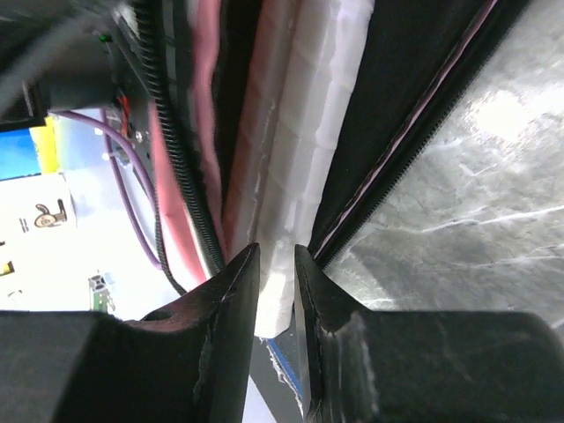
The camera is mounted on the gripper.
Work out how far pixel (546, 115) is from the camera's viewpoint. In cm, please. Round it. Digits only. 10
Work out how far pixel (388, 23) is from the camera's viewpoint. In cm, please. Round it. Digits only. 13
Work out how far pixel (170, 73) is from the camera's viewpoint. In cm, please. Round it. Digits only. 11
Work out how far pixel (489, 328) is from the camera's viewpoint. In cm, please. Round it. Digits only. 3
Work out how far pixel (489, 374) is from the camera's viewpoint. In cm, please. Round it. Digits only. 3
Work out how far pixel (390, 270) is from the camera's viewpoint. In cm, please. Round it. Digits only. 15
